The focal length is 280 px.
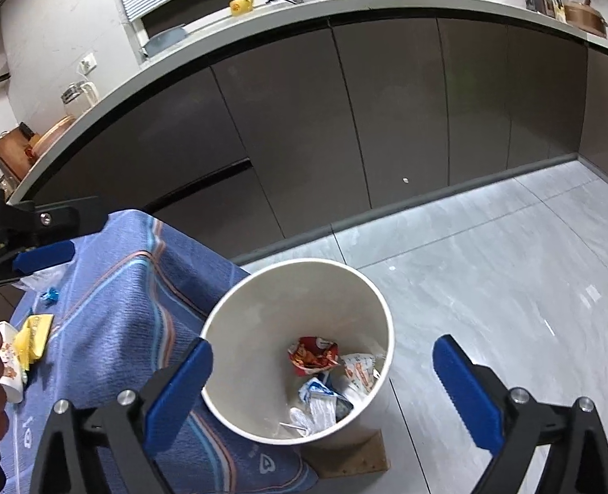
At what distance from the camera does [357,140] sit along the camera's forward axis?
0.80 m

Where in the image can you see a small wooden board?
[349, 454]

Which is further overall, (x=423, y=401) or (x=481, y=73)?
(x=481, y=73)

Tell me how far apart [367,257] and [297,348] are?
22.61 inches

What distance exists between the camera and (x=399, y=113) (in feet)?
2.48

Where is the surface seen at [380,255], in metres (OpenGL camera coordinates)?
(0.259, -0.027, -0.901)

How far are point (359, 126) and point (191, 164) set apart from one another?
52.3 cm

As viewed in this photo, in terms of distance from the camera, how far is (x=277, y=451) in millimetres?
265

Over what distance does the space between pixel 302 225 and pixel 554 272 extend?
2.986ft

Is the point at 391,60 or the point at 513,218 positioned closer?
the point at 391,60

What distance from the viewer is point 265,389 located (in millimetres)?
347

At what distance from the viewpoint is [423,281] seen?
0.77 metres

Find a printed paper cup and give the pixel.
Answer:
[11,365]

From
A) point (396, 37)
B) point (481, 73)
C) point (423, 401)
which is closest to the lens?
point (423, 401)

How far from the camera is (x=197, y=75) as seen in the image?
59.5 centimetres

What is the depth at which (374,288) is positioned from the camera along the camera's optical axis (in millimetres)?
244

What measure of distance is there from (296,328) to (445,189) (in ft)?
2.93

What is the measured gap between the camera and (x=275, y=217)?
0.95 m

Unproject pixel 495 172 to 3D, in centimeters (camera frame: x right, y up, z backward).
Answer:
(81.7, 33.5, -94.2)

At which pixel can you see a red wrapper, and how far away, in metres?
(313, 355), 0.392 metres
